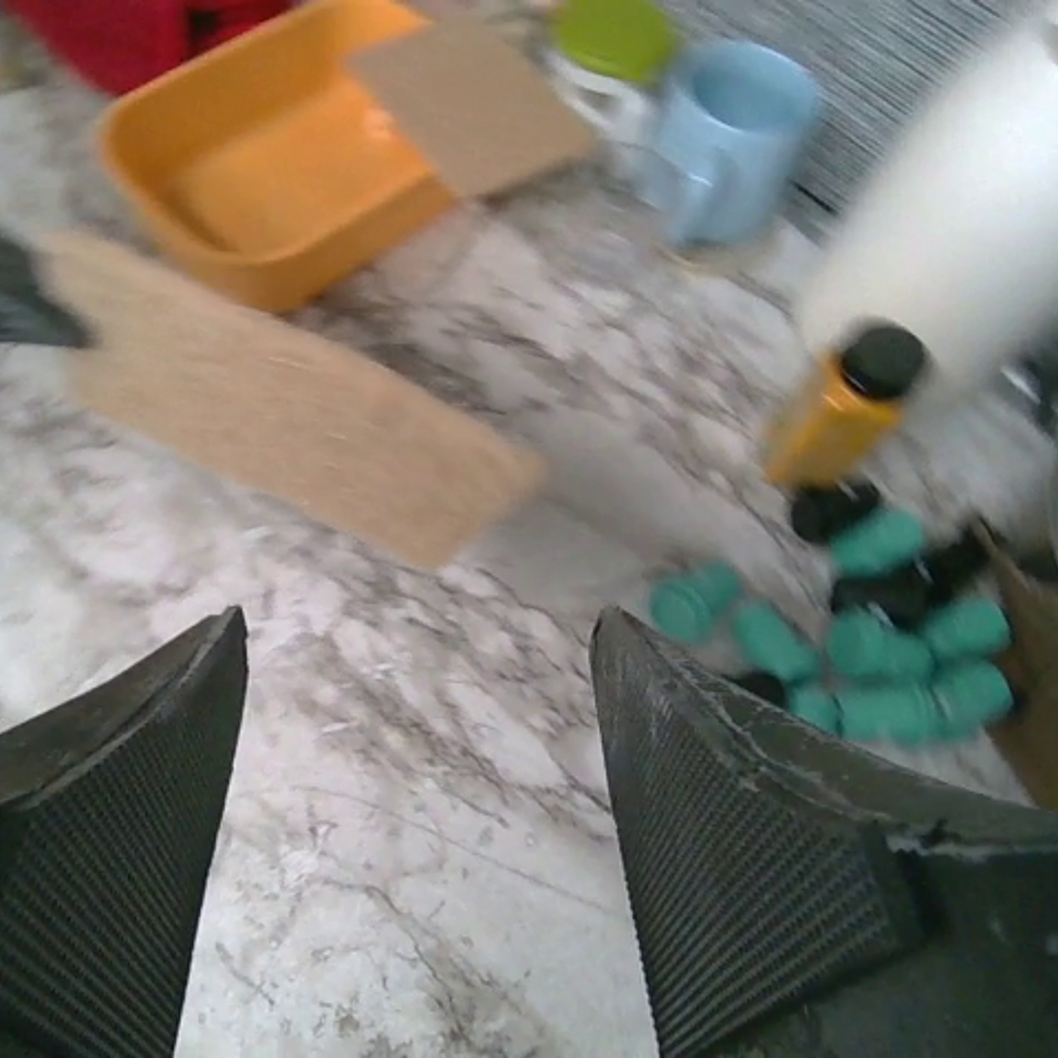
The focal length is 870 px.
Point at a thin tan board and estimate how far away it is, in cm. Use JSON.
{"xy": [247, 395], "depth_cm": 24.8}
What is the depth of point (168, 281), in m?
0.225
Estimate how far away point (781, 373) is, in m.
0.551
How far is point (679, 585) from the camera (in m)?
0.444
